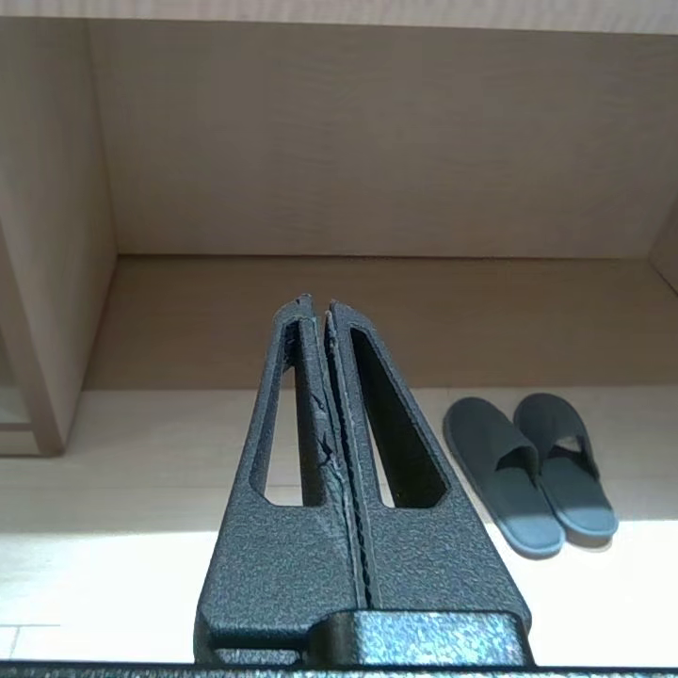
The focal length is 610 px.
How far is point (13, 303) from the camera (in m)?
0.72
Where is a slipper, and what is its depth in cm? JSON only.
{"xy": [494, 453], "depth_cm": 86.2}
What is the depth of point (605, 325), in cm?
116.4
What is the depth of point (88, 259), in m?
1.01
